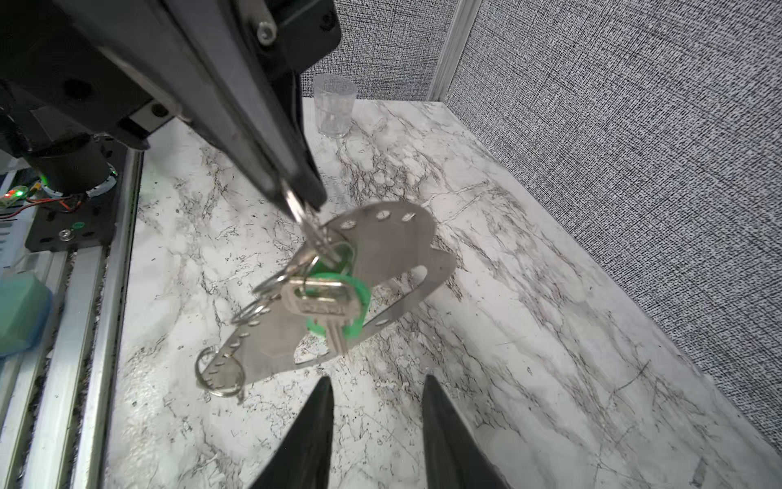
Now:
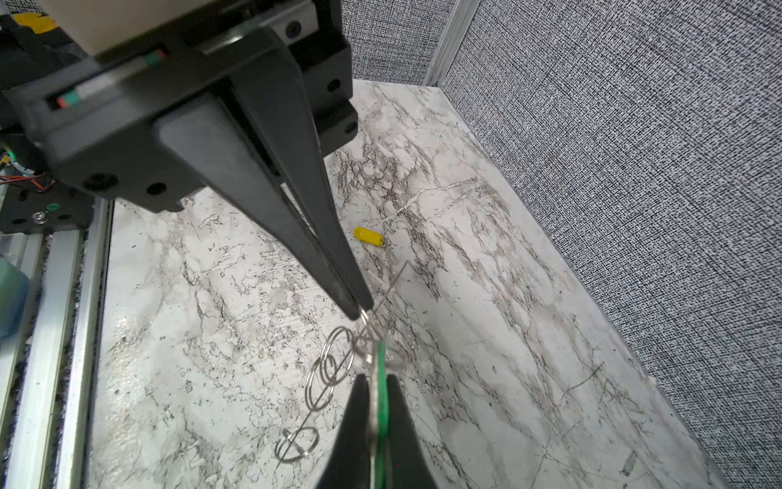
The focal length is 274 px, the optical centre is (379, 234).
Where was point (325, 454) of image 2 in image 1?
[351, 466]
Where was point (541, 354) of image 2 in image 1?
[578, 353]
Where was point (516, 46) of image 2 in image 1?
[515, 53]
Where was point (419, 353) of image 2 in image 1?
[446, 355]
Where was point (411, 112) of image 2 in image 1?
[417, 125]
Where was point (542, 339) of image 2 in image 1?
[578, 337]
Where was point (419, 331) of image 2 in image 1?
[444, 332]
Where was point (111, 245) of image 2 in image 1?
[131, 259]
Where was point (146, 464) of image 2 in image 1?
[163, 480]
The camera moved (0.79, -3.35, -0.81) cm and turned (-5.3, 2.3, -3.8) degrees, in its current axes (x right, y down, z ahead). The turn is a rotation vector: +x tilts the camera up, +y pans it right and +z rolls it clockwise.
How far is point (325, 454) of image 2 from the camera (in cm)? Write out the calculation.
In image 1: (351, 466)
Lens distortion: small, but non-square pixels can throw off triangulation
Estimated depth ≈ 27.3 cm
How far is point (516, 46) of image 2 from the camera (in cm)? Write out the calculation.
In image 1: (515, 53)
Lens distortion: small, but non-square pixels can throw off triangulation
Estimated depth ≈ 62.1 cm
